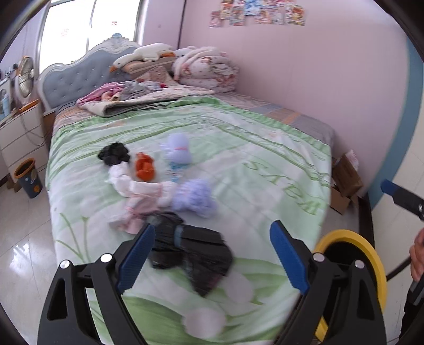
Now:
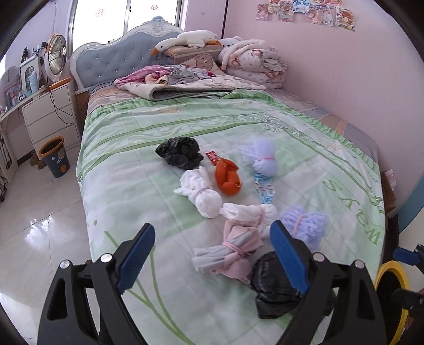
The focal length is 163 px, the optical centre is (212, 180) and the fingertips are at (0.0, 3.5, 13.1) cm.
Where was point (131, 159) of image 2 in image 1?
[81, 165]
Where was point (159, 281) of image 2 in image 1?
[87, 240]
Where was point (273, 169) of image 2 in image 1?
[184, 157]
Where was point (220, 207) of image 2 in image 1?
[128, 186]
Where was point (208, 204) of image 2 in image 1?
[119, 184]
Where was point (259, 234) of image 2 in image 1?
[155, 203]
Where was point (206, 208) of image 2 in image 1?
[119, 187]
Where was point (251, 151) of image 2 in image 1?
[167, 146]
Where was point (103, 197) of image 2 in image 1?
[61, 192]
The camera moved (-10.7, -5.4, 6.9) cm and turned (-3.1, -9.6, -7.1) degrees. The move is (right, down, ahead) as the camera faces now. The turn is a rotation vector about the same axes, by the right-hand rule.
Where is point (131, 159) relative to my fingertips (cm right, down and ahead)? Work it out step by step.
In image 1: (81, 165)
Lens distortion: too large to triangulate
Depth ≈ 29.7 cm
Right of the camera ≈ -16.3 cm
Down from the camera ≈ -4.3 cm
Offset = (right, down, depth) − fingertips = (-16.3, -4.3, 29.7) − (0.0, 3.5, 13.1) = (-16.3, -7.8, 16.6) cm
Between the fingers? no
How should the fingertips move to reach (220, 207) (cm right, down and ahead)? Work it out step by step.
In image 1: (128, 186)
Lens distortion: too large to triangulate
Depth ≈ 21.5 cm
Right of the camera = (x − centre x) × depth / focal length = (220 − 212) × 21.5 / 163 = 1.1 cm
Down from the camera = (y − centre y) × depth / focal length = (207 − 180) × 21.5 / 163 = 3.6 cm
Offset = (right, down, depth) − fingertips = (1.1, 3.6, 21.5) − (0.0, 3.5, 13.1) = (1.1, 0.1, 8.4) cm
Between the fingers? no
